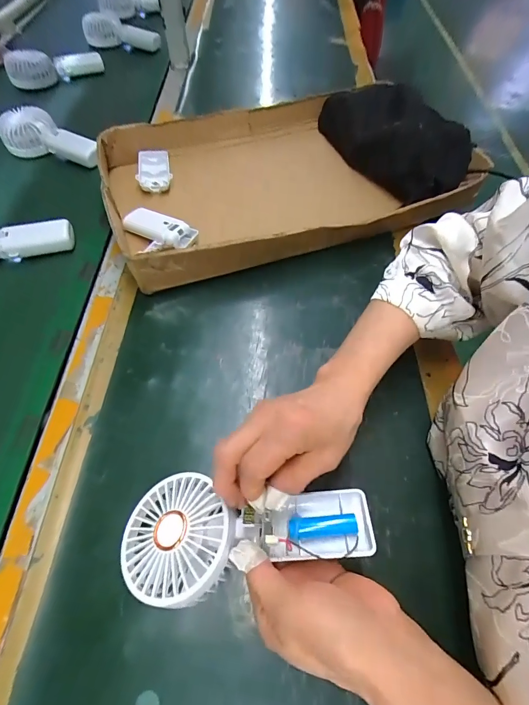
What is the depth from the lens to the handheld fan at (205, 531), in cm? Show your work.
Opposite edges: (120, 557), (363, 491)
Real size across the view ≈ 18.3 cm
Size in pixels = √((363 − 120)² + (557 − 491)²) = 252 px
Focal length ≈ 350 px
Distance = focal length × real size ÷ size in pixels = 350 × 18.3 ÷ 252 = 25.4 cm
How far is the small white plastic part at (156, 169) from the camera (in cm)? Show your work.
Opposite edges: (153, 150), (153, 193)
Real size across the view ≈ 6.6 cm
Size in pixels = 193 − 150 = 43 px
Distance = focal length × real size ÷ size in pixels = 350 × 6.6 ÷ 43 = 53.7 cm
